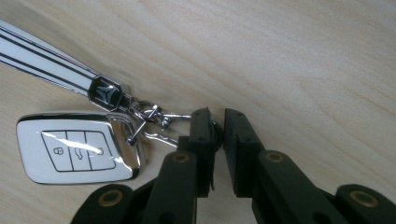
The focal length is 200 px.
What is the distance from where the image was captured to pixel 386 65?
10.4 cm

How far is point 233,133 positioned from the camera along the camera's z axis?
0.08 meters

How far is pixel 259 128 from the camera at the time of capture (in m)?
0.11

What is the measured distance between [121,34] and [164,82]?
0.04m

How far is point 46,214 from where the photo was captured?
0.426 ft

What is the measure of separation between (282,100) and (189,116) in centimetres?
5.2

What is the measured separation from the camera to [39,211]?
0.13 metres

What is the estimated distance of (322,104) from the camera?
10.9cm

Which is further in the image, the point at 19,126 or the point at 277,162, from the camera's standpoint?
the point at 19,126

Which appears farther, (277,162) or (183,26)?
(183,26)

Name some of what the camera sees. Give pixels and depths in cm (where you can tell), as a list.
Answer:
- striped white strap (44, 63): 10.8 cm
- white car key fob (77, 148): 10.2 cm
- metal key ring (158, 123)

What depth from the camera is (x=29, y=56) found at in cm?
10.6

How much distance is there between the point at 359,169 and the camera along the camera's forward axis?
111 mm

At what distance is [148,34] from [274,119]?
85 mm

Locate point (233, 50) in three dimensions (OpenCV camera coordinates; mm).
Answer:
(20, -33, 110)

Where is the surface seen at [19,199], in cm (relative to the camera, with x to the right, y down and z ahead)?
(-11.4, 5.6, 13.0)

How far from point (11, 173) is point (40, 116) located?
5.8 cm
